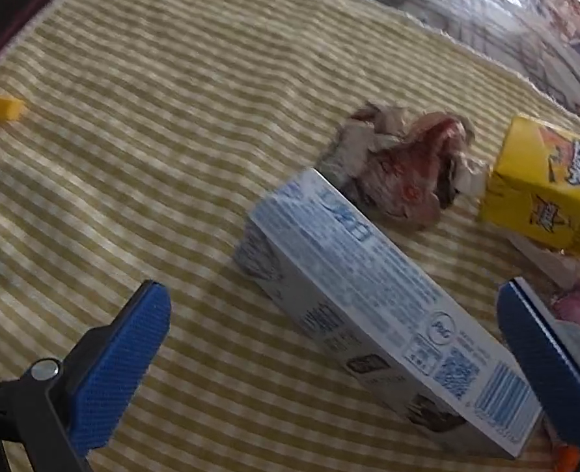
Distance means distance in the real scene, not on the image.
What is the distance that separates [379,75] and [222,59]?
109 mm

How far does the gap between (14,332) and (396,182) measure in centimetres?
19.6

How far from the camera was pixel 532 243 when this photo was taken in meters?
0.193

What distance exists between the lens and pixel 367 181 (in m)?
0.196

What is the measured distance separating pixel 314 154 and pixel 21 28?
0.223m

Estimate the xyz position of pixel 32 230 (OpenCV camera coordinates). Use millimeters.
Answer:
(-126, 3, 166)

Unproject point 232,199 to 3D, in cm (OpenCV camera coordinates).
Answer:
(-2.9, -1.7, 19.7)

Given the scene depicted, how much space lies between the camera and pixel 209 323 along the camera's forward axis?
0.173 metres

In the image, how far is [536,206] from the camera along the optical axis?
17.0 cm

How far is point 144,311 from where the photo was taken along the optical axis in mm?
99

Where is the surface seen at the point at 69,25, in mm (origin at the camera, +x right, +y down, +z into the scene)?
(-155, -133, 215)

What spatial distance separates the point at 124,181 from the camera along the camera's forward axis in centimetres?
18.9

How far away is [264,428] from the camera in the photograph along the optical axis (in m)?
0.160

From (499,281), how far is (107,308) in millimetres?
208

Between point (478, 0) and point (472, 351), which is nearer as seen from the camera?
point (472, 351)

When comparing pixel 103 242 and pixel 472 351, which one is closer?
pixel 472 351

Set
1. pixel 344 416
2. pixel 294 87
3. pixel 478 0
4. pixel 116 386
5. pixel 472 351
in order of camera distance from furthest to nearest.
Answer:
1. pixel 478 0
2. pixel 294 87
3. pixel 344 416
4. pixel 472 351
5. pixel 116 386

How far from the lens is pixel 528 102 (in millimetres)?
289

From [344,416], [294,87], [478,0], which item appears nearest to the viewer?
[344,416]

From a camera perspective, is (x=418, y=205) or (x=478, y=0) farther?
(x=478, y=0)

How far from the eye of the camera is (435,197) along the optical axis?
18.5 cm

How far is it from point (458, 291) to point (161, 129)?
184 millimetres

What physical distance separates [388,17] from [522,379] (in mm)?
290
